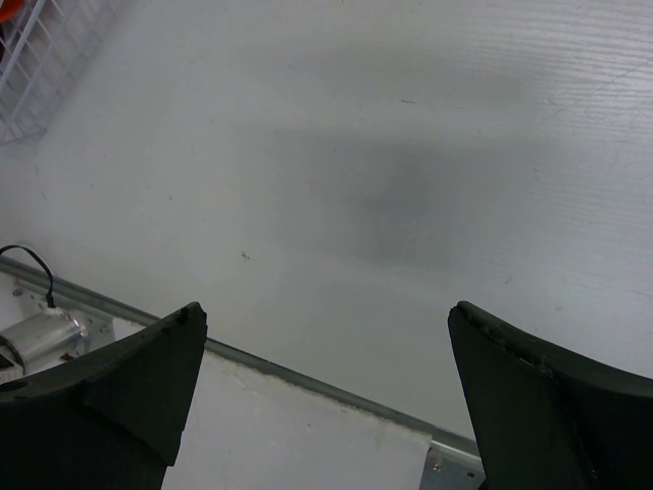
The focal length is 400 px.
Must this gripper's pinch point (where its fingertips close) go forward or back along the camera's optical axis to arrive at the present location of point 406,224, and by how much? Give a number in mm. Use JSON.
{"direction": "forward", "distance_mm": 155}

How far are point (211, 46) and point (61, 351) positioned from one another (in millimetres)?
443

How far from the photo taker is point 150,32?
335 mm

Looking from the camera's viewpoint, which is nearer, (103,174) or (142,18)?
(142,18)

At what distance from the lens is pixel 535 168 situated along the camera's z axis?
25.4 cm

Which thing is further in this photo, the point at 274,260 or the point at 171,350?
the point at 274,260

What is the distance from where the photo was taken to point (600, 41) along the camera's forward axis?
219mm

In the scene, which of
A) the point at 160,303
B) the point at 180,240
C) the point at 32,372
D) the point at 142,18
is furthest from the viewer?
the point at 32,372

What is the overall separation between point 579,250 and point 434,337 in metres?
0.13

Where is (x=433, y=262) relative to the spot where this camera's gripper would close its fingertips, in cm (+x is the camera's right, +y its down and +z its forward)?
(7.9, -1.2, 15.7)

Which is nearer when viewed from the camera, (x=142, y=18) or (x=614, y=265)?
(x=614, y=265)

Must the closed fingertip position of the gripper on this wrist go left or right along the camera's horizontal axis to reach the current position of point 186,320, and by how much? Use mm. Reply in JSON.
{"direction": "left", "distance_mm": 45}

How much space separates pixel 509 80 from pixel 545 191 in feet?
0.24

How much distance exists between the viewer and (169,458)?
0.12 meters

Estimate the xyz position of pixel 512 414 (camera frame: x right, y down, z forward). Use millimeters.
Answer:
(44, 41, 98)

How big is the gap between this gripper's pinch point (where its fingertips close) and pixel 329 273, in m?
0.20

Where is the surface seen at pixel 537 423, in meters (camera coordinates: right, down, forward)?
(0.045, 0.038, 0.086)

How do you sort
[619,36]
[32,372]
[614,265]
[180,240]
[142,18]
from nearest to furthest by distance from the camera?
[619,36]
[614,265]
[142,18]
[180,240]
[32,372]

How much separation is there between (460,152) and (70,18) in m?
0.37

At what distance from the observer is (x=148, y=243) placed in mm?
431

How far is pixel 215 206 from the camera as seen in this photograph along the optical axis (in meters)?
0.37

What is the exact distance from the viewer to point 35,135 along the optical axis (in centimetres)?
44.5

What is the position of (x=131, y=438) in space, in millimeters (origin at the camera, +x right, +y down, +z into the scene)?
(-47, 44, 92)

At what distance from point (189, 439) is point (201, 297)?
0.23 meters

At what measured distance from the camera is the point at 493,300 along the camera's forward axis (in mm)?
297

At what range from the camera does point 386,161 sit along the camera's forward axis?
0.961 ft

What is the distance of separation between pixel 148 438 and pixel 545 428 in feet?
0.31
